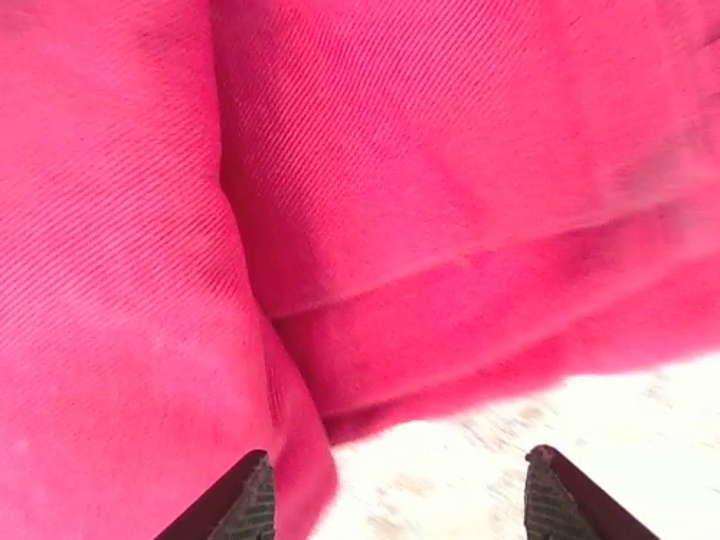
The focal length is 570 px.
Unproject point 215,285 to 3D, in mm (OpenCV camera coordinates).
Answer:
(-33, 4, 130)

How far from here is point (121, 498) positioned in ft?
0.460

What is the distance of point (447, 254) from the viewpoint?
154mm

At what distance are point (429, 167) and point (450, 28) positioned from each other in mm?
34

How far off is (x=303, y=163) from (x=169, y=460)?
8.2cm

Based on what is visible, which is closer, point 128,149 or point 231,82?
point 128,149

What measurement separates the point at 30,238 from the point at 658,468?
0.180 m

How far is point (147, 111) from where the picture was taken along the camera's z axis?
0.409ft

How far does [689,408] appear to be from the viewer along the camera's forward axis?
6.24 inches

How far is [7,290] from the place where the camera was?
13.2cm

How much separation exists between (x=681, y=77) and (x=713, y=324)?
67 mm

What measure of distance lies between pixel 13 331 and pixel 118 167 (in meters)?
0.047

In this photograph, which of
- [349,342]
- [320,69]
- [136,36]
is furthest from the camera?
[349,342]

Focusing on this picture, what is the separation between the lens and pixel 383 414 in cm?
17.6

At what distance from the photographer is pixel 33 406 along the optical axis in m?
0.139

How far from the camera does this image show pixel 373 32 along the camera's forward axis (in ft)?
0.461

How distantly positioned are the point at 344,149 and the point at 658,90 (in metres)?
0.079

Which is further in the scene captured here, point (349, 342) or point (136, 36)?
point (349, 342)

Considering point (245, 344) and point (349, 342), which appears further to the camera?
point (349, 342)

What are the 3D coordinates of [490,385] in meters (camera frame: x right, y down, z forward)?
(0.039, 0.034, 0.168)

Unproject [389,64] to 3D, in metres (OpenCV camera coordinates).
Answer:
(0.007, -0.052, 0.142)

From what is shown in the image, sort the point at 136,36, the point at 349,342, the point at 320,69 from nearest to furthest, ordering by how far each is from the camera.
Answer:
the point at 136,36, the point at 320,69, the point at 349,342

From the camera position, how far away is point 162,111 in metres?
0.126
